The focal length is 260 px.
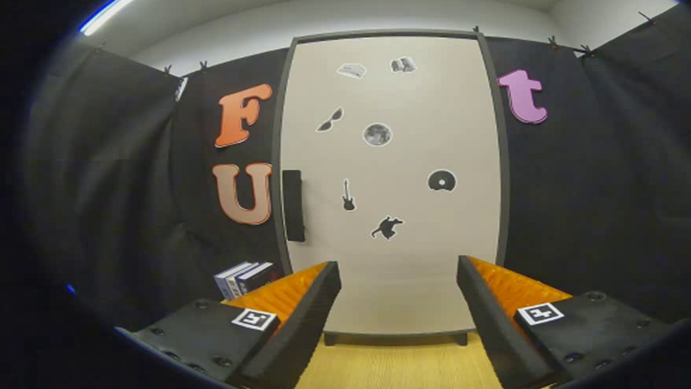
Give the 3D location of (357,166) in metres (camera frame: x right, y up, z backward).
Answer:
(0.021, 0.056, -0.457)

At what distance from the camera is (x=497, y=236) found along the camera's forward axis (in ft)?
1.346

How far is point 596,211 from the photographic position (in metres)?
0.687

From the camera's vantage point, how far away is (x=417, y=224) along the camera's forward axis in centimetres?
44.4

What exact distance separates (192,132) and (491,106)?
1.186m

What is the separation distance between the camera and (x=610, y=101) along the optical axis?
57.5 centimetres

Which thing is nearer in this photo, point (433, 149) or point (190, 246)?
point (433, 149)

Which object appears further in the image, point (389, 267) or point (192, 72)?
point (192, 72)

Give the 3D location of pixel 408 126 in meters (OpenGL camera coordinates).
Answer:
(0.109, 0.139, -0.435)

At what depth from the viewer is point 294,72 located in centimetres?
47.6

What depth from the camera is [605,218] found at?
2.171ft

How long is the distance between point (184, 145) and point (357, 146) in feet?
3.244

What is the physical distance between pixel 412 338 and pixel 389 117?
2.231 ft

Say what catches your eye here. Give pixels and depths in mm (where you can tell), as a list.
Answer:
- black handle [293,205]: 474 mm
- desk [391,375]
- cabinet [391,197]: 449 mm

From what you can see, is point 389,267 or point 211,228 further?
point 211,228

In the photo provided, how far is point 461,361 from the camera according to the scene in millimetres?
485

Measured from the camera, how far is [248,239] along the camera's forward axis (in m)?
1.007

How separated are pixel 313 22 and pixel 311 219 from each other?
162.7 cm
